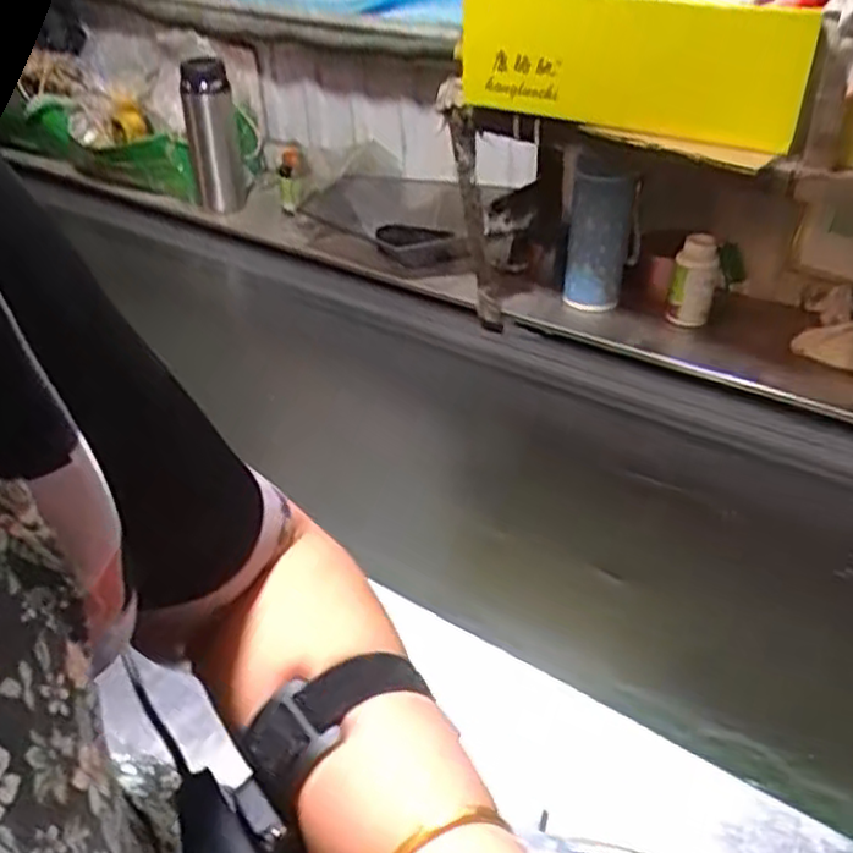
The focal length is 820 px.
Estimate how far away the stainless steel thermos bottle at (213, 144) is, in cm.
125.8
